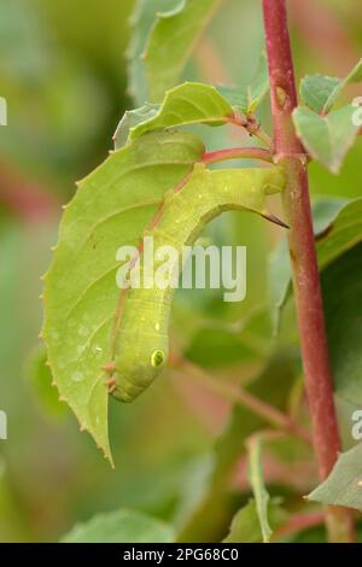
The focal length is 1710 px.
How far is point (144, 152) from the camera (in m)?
0.329
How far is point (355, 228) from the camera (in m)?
0.369
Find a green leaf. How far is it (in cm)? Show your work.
Pixel: (97, 266)
Edge pixels: (63, 398), (142, 138)
Span in the image = √((142 − 63)² + (398 − 138)²) = 272 px
Actual span ≈ 5.3 cm
Depth = focal length × actual span ÷ span in the image = 1710 × 5.3 ÷ 272 = 33.3 cm
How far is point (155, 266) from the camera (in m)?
0.329
